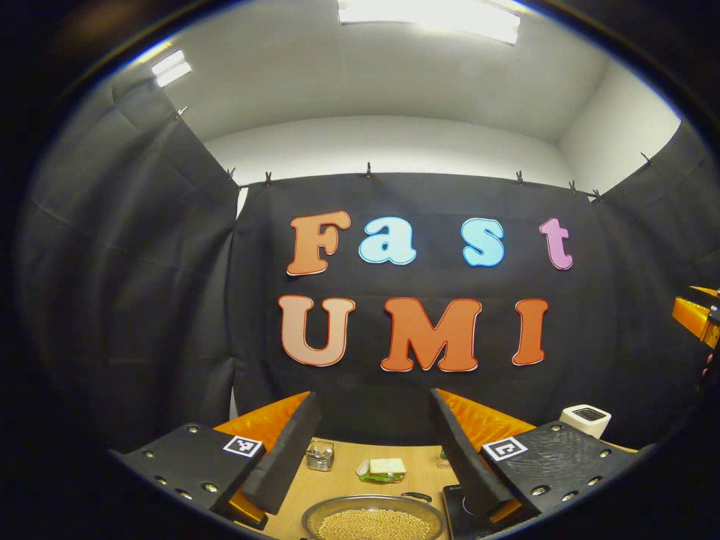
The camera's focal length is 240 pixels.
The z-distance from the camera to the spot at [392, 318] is 723 millimetres.
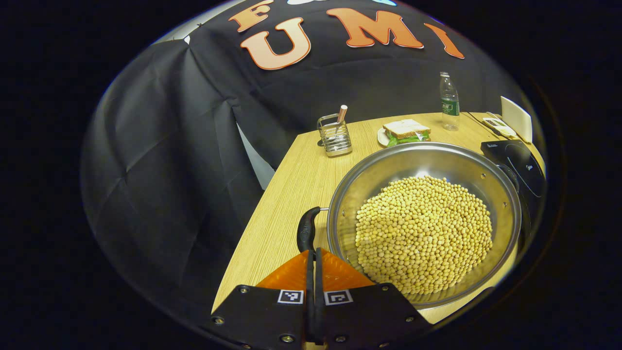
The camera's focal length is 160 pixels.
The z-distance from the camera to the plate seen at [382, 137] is 385 millimetres.
